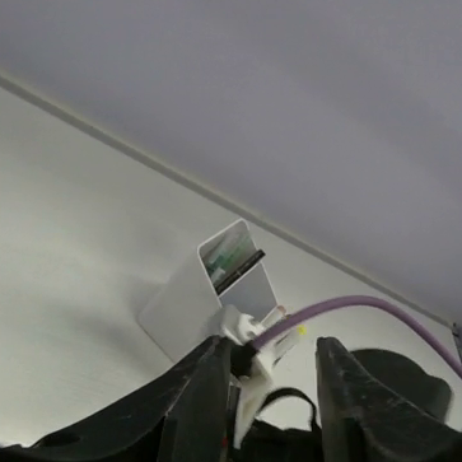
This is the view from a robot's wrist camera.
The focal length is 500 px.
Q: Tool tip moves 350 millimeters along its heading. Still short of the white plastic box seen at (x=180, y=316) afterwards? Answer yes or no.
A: No
